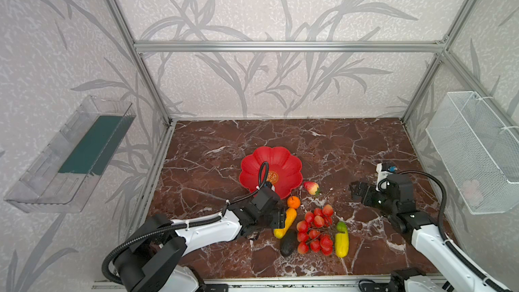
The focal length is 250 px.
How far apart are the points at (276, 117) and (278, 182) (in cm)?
39.1
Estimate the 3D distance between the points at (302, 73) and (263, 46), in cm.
21.5
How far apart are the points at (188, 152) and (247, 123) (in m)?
0.306
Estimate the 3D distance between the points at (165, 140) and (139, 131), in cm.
15.6
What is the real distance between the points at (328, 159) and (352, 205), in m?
0.225
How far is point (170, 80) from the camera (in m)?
1.102
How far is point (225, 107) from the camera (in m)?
1.230
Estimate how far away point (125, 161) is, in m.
0.955
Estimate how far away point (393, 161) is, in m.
1.085
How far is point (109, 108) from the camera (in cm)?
88.1
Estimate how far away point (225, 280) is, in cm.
80.0
